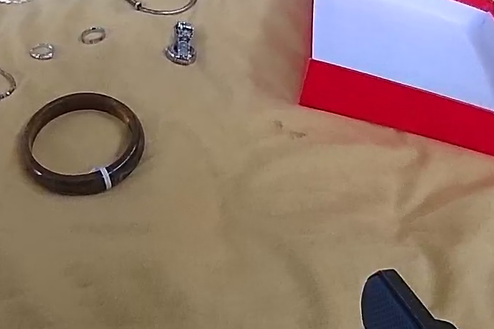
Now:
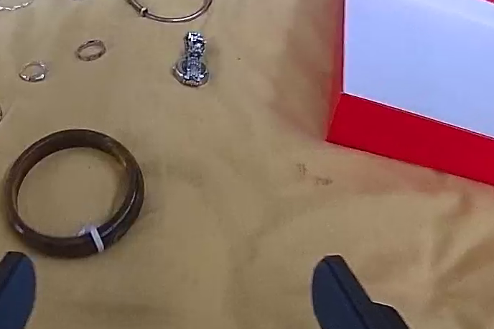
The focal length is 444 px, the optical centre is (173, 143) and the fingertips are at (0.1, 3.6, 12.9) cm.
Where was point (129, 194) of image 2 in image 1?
[132, 143]
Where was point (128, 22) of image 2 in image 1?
[124, 14]
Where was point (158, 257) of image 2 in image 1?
[158, 191]
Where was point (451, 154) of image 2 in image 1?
[411, 114]
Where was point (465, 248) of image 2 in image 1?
[427, 193]
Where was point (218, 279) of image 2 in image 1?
[211, 209]
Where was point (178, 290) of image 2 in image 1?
[176, 217]
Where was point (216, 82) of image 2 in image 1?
[202, 60]
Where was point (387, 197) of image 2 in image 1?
[354, 147]
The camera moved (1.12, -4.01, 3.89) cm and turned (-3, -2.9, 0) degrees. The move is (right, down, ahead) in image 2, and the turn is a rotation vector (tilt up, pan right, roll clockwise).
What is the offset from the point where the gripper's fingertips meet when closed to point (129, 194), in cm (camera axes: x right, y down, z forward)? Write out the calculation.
Same point in image 1: (132, 143)
Lens distortion: small
Corrected for the turn = (132, 143) rotated by (3, 2.9, 0) degrees = (155, 120)
Disparity in y = 120 - 194 = -74 px
Pixels from centre = 120 - 143 = -23 px
Depth = (focal length × move down - pixels from centre × move ahead) / disparity = (444 × (-4.01) - (-23) × 3.89) / (-74) = (-1780.44 - (-89.47)) / (-74) = -1690.97 / (-74) = 22.9 cm
Right of the camera = (x - centre x) × depth / focal length = (129 - 173) × 22.9 / 444 = -2.3 cm
Down from the camera = (y - centre y) × depth / focal length = (194 - 143) × 22.9 / 444 = 2.6 cm
From the fingertips = (right, down, depth) - fingertips = (-2.3, 2.6, 22.9) - (0.1, 3.6, 12.9) = (-2.4, -1.0, 10.0) cm
Is that point where the fingertips would close? no
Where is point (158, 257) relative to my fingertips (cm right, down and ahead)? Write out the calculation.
Same point in image 1: (158, 191)
Lens distortion: small
Corrected for the turn = (158, 191) rotated by (3, 2.9, 0) degrees = (181, 168)
Disparity in y = 168 - 257 = -89 px
Pixels from centre = 168 - 143 = 25 px
Depth = (focal length × move down - pixels from centre × move ahead) / disparity = (444 × (-4.01) - 25 × 3.89) / (-89) = (-1780.44 - 97.25) / (-89) = -1877.69 / (-89) = 21.1 cm
Right of the camera ≈ -0.8 cm
Down from the camera ≈ 5.6 cm
From the fingertips = (right, down, depth) - fingertips = (-0.8, 5.6, 21.1) - (0.1, 3.6, 12.9) = (-0.9, 2.0, 8.2) cm
Is that point where the fingertips would close? no
